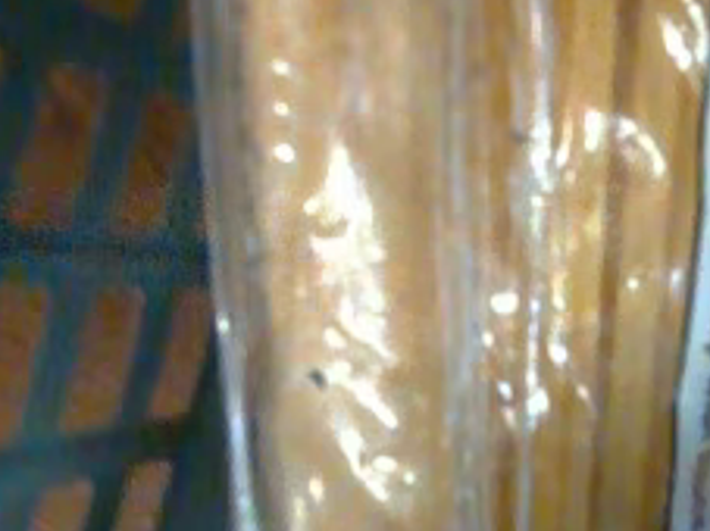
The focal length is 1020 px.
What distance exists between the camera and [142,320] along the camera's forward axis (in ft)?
0.65

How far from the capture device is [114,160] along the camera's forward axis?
181 mm

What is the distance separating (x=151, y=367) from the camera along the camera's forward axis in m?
0.21

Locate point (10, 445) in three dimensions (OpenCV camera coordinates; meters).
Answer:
(-0.056, 0.029, 0.182)

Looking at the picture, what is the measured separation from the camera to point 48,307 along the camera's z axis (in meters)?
0.18

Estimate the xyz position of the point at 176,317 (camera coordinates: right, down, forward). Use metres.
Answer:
(-0.033, 0.010, 0.207)

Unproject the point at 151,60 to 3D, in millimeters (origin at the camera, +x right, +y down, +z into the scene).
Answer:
(-34, -36, 182)

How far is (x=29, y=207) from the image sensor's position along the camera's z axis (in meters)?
0.17

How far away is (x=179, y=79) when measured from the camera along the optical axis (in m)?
0.19

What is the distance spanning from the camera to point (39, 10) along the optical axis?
0.16 meters

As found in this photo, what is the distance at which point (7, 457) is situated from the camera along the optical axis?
183 mm

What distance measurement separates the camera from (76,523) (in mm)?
202
